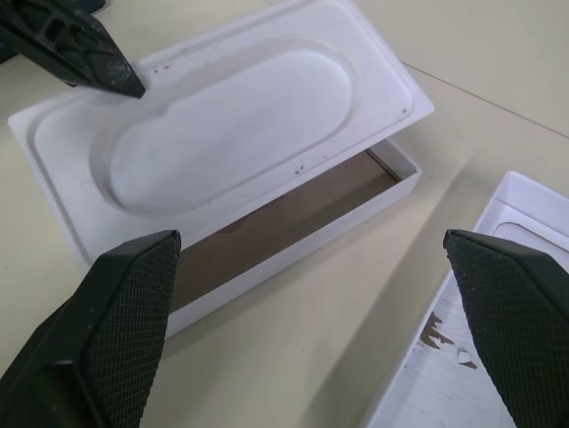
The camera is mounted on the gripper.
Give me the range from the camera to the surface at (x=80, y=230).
15.2 centimetres
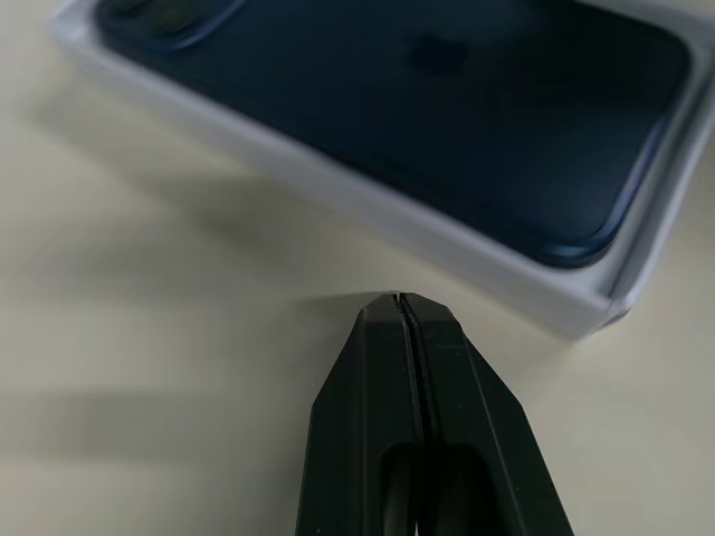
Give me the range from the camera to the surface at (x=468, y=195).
10.3 centimetres
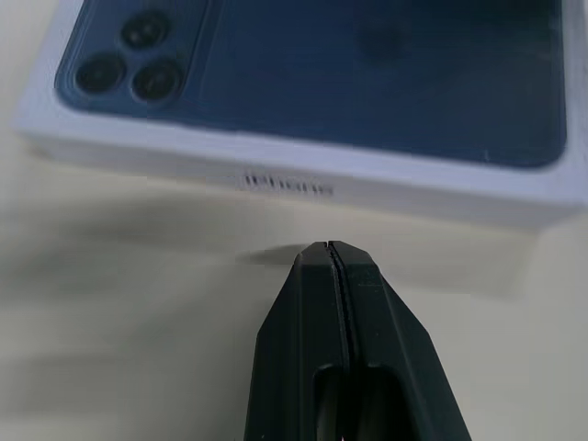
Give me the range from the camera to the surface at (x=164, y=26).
11.5 centimetres
